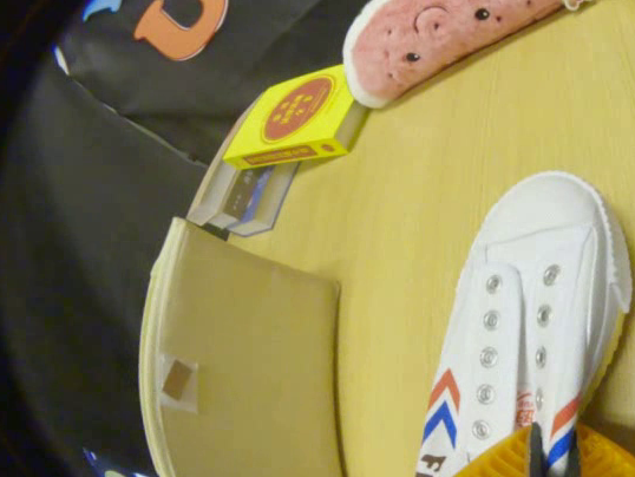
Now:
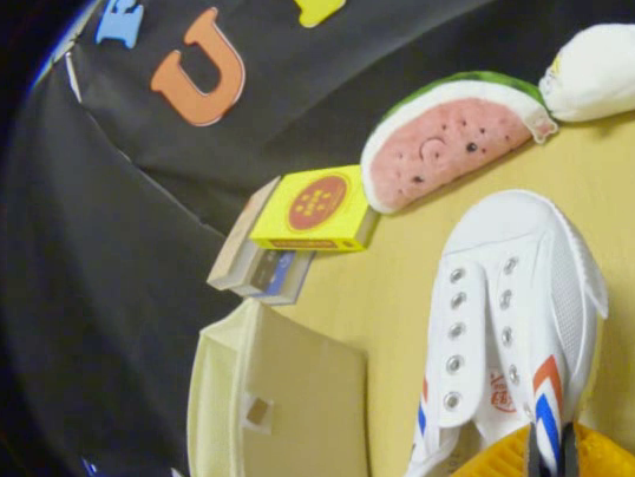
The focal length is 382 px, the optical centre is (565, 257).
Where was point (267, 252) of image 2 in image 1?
[243, 173]
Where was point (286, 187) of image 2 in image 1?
[266, 99]
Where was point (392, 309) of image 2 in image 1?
[372, 223]
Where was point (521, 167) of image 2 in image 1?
[547, 39]
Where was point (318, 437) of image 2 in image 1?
[267, 406]
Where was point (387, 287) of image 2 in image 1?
[369, 196]
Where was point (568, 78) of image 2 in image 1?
out of view
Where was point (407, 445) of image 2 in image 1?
[385, 416]
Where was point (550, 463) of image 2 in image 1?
on the gripper
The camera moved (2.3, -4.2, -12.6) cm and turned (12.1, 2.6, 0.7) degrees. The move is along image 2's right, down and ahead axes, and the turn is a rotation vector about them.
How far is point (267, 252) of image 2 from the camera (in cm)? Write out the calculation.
Same point in image 1: (243, 173)
Lens distortion: too large to triangulate
Estimated depth: about 56.3 cm
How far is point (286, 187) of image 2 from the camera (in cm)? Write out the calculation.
Same point in image 1: (266, 99)
Lens distortion: too large to triangulate
Estimated depth: about 58.0 cm
